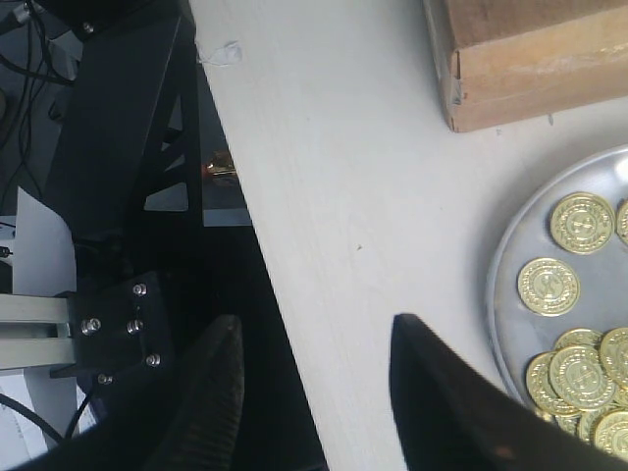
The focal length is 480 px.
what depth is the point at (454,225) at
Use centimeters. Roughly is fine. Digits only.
32
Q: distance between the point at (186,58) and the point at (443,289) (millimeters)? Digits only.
303
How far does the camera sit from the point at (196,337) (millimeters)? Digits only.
357
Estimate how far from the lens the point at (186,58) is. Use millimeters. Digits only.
440
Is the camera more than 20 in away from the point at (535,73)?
No
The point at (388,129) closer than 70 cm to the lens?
Yes
